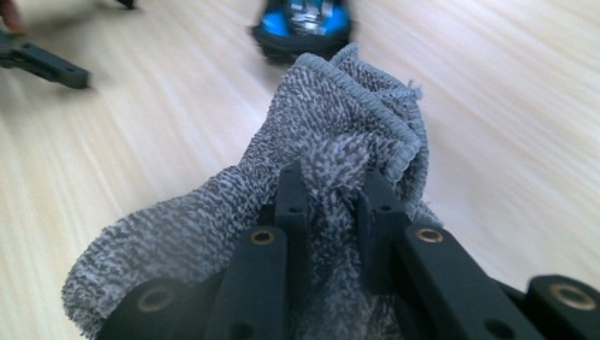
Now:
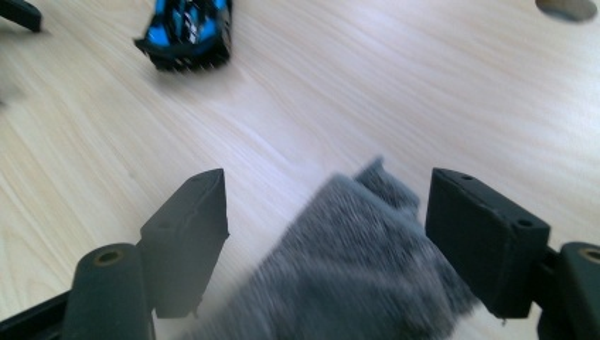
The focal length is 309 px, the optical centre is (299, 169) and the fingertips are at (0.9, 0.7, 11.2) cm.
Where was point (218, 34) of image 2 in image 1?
[345, 27]
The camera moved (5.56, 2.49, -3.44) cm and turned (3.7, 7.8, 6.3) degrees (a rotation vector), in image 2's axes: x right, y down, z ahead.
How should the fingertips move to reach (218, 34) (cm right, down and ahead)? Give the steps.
Match in image 1: (345, 27)
Lens distortion: small
Corrected for the turn = (345, 27) rotated by (-3.7, -7.8, -6.3) degrees = (288, 50)
Shift in x = 288 - 218 = 70 px
Pixels from centre = 288 - 299 = -11 px
Depth = (focal length * move right - pixels from centre * move ahead) / shift = (309 * 5.56 - (-11) * (-3.44)) / 70 = (1718.04 - 37.84) / 70 = 1680.2 / 70 = 24.0 cm
Right of the camera = (x - centre x) * depth / focal length = (218 - 299) * 24.0 / 309 = -6.3 cm
Down from the camera = (y - centre y) * depth / focal length = (34 - 169) * 24.0 / 309 = -10.5 cm
Offset = (right, down, depth) - fingertips = (-6.3, -10.5, 24.0) - (0.9, 0.7, 11.2) = (-7.2, -11.2, 12.8) cm
Would closing now pinch that exact spot? no
